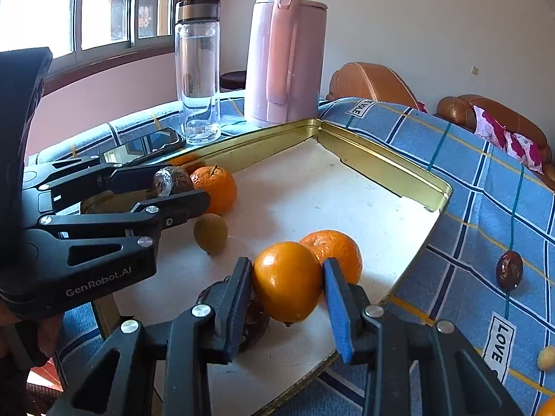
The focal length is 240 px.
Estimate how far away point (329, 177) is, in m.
0.273
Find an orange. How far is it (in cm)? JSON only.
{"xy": [287, 273], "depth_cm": 10.4}
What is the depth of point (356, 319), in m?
0.071
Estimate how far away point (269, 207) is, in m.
0.226
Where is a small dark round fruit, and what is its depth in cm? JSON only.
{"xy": [210, 228], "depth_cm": 16.8}
